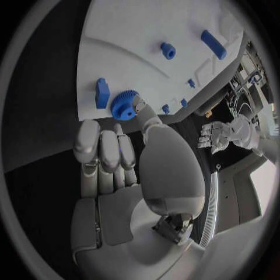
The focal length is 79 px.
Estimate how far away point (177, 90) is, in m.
0.185
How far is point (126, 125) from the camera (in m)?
0.247
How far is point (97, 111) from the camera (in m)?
0.128
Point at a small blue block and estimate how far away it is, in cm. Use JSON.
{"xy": [103, 94], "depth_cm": 7.4}
